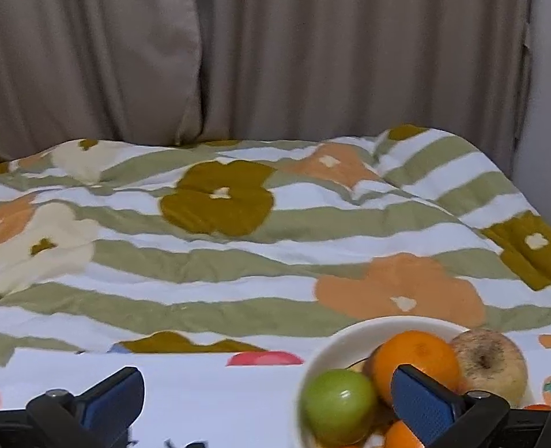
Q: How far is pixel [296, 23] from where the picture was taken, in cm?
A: about 115.5 centimetres
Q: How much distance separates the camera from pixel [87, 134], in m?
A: about 1.230 metres
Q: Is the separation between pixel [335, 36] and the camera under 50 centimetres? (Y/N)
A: N
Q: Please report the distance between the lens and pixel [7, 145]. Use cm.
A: about 127.5 centimetres
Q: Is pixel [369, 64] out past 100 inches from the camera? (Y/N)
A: N
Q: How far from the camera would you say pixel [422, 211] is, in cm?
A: about 83.5 centimetres
